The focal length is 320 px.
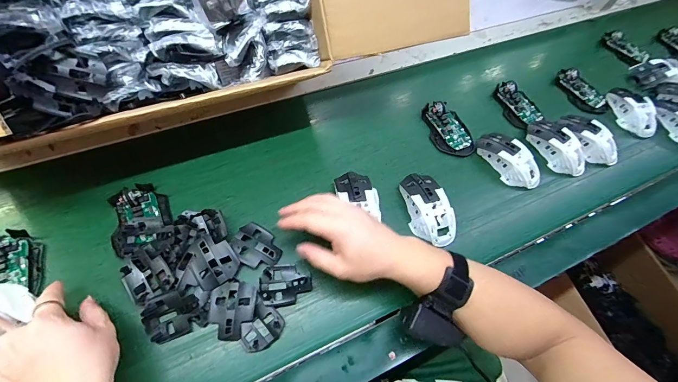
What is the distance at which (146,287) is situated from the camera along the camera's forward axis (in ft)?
1.270

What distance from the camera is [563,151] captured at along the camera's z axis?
1.721ft

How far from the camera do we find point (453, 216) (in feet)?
1.515

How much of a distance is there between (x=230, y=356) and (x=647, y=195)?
0.696 meters

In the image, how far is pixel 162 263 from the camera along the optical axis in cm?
38.9

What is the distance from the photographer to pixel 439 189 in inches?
18.40

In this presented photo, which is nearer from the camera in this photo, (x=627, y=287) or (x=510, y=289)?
(x=510, y=289)

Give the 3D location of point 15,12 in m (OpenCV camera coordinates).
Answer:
(-0.340, -0.188, 0.333)

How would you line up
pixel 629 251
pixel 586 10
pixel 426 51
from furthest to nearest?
pixel 629 251, pixel 586 10, pixel 426 51

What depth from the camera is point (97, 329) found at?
12.32 inches

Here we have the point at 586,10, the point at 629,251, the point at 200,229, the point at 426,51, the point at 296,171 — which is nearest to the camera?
the point at 200,229

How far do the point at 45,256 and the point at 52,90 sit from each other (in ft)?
0.687

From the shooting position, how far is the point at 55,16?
0.349 metres

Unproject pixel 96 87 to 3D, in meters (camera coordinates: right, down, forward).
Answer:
(-0.278, -0.118, 0.363)

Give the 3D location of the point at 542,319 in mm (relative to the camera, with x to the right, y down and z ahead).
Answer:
(226, 143, 353)

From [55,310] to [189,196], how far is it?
0.199 metres

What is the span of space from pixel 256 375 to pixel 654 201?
67.9 centimetres

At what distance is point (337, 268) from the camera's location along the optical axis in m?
0.359

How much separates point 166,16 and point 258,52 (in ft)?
0.368

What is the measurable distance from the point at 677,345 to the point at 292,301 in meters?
1.393

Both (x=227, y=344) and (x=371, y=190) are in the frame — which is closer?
(x=227, y=344)

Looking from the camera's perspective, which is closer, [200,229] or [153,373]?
[153,373]

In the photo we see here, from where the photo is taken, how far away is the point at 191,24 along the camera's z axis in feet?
1.264
